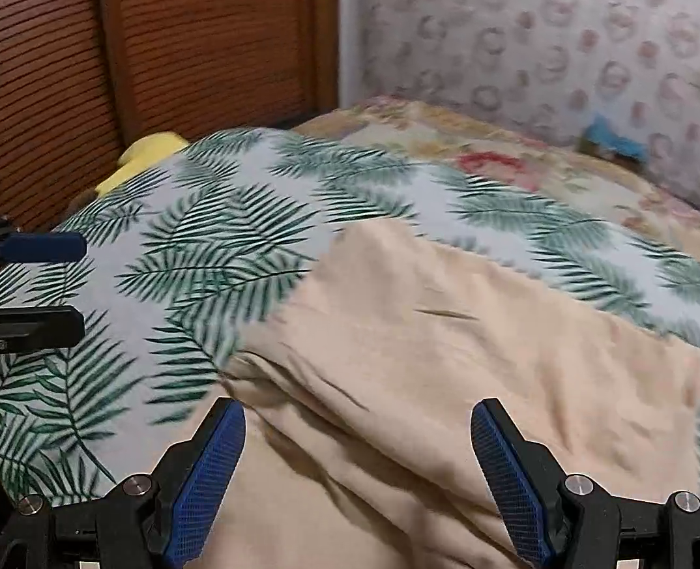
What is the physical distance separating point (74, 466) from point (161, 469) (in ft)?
0.405

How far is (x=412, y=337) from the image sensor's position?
0.600ft

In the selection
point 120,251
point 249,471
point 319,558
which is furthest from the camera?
point 120,251

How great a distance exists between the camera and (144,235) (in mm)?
292

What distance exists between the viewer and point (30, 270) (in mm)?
265

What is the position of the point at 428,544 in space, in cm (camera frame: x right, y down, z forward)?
(2.7, 8.9, 11.5)

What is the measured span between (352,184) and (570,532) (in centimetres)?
31.0

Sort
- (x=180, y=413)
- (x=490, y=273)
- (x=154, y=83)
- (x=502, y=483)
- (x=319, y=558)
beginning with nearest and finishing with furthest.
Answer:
1. (x=502, y=483)
2. (x=319, y=558)
3. (x=180, y=413)
4. (x=490, y=273)
5. (x=154, y=83)

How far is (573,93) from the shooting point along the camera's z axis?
1531 millimetres

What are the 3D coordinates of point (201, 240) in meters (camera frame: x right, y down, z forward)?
(-0.109, -0.033, 0.282)

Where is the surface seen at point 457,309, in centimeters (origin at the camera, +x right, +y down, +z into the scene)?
(5.3, 1.2, 19.4)

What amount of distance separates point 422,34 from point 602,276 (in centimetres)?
200.3

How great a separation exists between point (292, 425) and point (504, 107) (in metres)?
2.020

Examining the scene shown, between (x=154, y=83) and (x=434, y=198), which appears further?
(x=154, y=83)

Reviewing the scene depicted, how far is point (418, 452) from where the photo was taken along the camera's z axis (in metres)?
0.131

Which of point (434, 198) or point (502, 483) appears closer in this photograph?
point (502, 483)

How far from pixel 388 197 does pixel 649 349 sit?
220mm

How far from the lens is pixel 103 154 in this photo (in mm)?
779

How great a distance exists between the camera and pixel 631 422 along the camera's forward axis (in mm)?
148

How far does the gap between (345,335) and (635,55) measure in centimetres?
197.4

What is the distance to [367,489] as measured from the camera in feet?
0.439

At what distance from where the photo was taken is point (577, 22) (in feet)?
4.351

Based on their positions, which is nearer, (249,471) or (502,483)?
(502,483)
